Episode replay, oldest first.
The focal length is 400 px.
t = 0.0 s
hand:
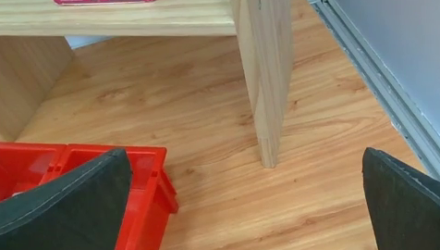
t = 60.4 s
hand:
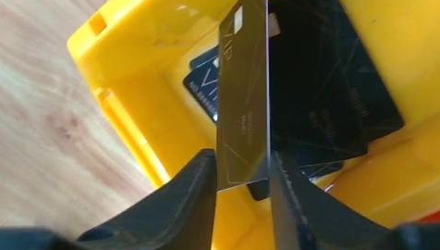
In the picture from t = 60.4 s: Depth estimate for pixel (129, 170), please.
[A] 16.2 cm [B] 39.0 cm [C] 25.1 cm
[C] 25.1 cm

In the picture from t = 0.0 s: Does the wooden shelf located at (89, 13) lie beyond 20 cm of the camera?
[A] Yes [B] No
[A] Yes

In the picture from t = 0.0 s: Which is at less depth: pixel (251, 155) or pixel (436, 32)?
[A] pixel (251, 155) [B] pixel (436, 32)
[B] pixel (436, 32)

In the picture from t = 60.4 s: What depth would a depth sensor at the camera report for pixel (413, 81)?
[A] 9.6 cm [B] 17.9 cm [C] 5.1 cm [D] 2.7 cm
[B] 17.9 cm

